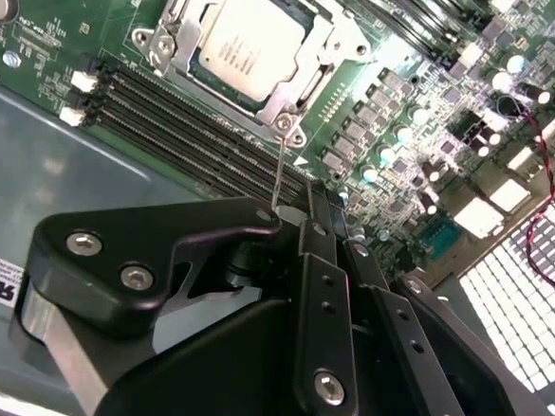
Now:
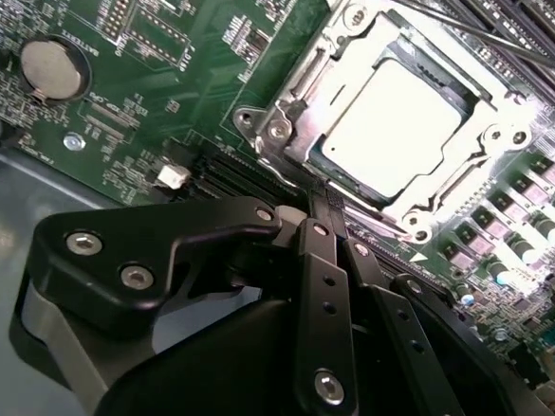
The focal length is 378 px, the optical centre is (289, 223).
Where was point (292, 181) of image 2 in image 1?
[184, 90]
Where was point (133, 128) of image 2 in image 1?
[56, 47]
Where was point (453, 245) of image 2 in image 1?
[327, 149]
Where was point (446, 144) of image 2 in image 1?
[297, 54]
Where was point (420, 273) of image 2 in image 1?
[305, 175]
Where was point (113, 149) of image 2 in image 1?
[43, 66]
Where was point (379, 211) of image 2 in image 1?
[255, 116]
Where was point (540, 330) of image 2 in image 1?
[418, 232]
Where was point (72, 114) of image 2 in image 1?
[8, 35]
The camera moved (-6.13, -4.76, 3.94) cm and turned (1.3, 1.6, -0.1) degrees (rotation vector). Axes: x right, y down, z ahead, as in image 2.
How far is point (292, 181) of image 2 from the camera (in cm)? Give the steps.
Same point in image 1: (184, 90)
Lens distortion: small
Without the rotation = (184, 90) rotated by (-1.3, -1.6, 0.1) degrees = (174, 98)
Shift in x = 174 - 292 = -118 px
Pixels from centre = 174 - 289 = -115 px
Depth = (focal length × move right - pixels from centre × move ahead) / shift = (378 × (-6.13) - (-115) × 3.94) / (-118) = (-2317.14 - (-453.1)) / (-118) = -1864.04 / (-118) = 15.8 cm
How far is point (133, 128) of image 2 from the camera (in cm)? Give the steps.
Same point in image 1: (56, 47)
Lens distortion: small
Without the rotation = (56, 47) rotated by (-1.3, -1.6, 0.1) degrees = (44, 54)
Shift in x = 44 - 133 = -89 px
Pixels from centre = 44 - 289 = -245 px
Depth = (focal length × move right - pixels from centre × move ahead) / shift = (378 × (-6.13) - (-245) × 3.94) / (-89) = (-2317.14 - (-965.3)) / (-89) = -1351.84 / (-89) = 15.2 cm
